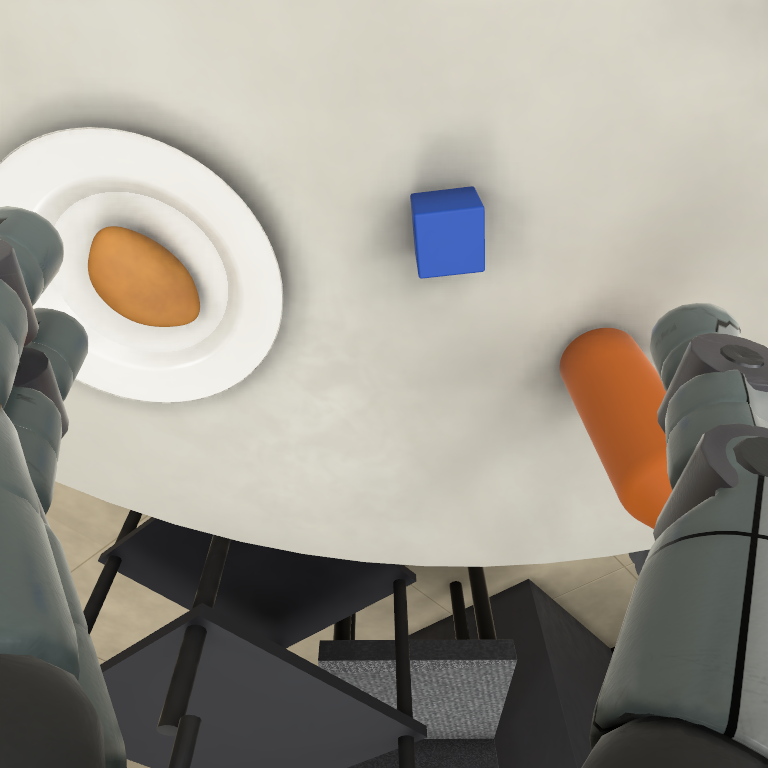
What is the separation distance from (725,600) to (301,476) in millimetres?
519

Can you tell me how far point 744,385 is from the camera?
3.83 inches

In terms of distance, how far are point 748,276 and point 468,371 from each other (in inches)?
9.06

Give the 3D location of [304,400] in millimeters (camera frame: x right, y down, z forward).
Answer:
(-72, 15, 505)

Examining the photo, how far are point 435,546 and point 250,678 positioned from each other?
401 millimetres

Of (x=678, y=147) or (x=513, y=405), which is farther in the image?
(x=513, y=405)

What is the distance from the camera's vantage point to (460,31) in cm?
34.1

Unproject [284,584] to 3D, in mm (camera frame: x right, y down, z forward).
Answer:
(-210, 423, 1181)

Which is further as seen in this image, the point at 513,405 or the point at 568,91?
the point at 513,405

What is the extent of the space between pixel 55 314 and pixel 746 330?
0.510 meters

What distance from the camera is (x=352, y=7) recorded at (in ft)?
1.094

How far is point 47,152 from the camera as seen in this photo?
363mm

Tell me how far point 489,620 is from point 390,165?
1.286 meters

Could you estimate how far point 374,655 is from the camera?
1.293 m

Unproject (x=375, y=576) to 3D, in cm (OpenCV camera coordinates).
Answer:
(-1.8, 40.2, 116.9)

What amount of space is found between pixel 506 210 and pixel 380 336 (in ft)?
0.459

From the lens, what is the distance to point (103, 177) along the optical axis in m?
0.375

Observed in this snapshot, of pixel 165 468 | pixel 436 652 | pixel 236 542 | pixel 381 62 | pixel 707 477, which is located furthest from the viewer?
pixel 436 652

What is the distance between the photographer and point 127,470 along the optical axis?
0.553 meters

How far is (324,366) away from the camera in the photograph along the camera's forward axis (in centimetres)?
48.3

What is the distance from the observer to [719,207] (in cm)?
40.7

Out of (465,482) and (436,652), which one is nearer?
(465,482)

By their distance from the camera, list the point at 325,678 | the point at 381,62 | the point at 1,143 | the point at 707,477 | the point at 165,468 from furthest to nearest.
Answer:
the point at 325,678 → the point at 165,468 → the point at 1,143 → the point at 381,62 → the point at 707,477
